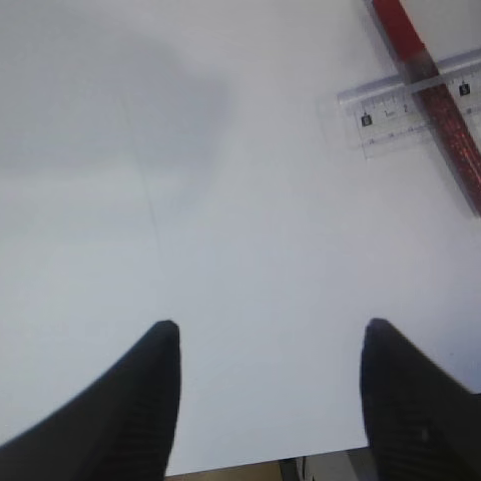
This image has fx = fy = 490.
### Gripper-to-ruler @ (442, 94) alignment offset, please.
3.4 inches to the right, 1.7 inches up

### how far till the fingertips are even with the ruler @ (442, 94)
6.0 inches

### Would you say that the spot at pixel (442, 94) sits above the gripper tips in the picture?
yes

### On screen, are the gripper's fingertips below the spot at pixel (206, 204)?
yes

